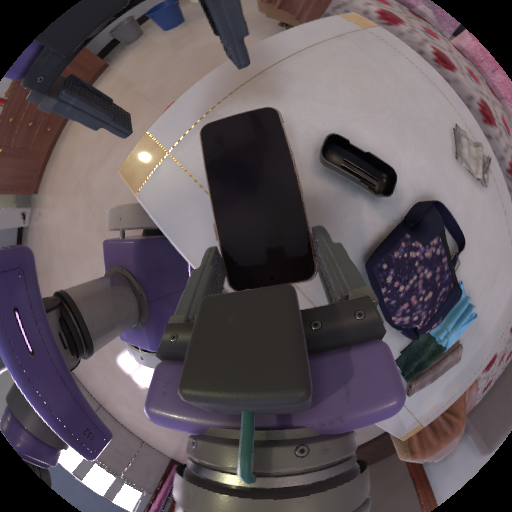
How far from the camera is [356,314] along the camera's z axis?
0.202 feet

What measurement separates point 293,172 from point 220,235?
82mm

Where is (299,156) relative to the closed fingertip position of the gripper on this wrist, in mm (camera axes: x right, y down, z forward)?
(53, -137, 79)

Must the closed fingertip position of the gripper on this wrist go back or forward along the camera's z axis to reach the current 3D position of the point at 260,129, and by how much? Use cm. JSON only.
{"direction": "back", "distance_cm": 1.8}

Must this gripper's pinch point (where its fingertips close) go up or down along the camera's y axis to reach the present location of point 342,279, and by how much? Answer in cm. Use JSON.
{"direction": "down", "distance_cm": 1.8}

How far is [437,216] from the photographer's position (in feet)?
0.611

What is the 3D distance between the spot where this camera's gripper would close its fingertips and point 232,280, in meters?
0.040

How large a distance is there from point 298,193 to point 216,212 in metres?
0.071

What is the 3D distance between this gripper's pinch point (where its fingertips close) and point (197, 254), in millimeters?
156

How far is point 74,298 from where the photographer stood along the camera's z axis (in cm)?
24.2

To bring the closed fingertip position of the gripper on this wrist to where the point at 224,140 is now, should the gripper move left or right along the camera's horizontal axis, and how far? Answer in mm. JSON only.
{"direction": "left", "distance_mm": 37}

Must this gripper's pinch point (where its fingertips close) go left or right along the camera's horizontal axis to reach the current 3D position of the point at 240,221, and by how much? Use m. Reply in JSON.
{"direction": "left", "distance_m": 0.022}

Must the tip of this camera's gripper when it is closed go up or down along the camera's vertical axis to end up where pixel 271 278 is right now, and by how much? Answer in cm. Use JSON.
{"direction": "down", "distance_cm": 2.4}

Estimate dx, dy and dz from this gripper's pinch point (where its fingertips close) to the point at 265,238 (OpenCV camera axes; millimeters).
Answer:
(-1, -9, -5)

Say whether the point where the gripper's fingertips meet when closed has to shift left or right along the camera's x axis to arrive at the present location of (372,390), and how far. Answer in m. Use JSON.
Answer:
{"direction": "right", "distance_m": 0.025}

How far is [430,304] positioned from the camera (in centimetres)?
19.4

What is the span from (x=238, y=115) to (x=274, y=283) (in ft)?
0.522

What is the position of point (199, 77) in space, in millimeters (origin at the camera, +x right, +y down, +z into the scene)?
(-302, -954, 640)

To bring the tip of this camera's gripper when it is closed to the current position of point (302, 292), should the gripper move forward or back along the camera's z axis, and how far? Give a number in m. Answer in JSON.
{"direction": "forward", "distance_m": 0.108}

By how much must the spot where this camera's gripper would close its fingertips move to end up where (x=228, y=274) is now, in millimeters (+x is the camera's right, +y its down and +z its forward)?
(-33, 21, 4)
